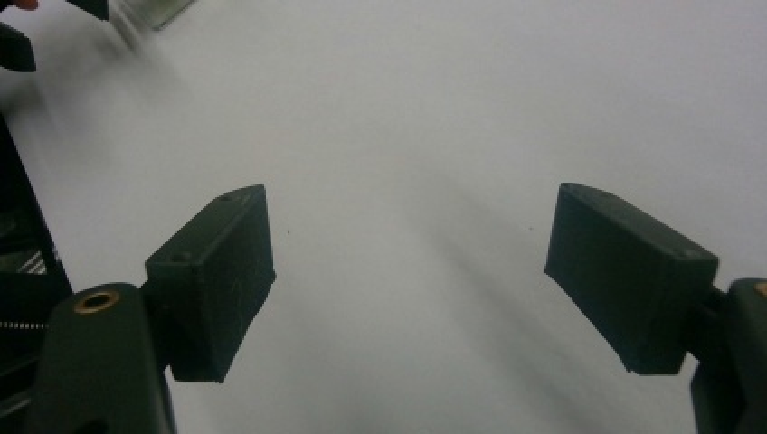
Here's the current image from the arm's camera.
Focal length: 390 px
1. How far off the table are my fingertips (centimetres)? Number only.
5.4
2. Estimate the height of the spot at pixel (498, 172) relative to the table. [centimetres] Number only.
0.0
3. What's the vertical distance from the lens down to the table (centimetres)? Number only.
15.8
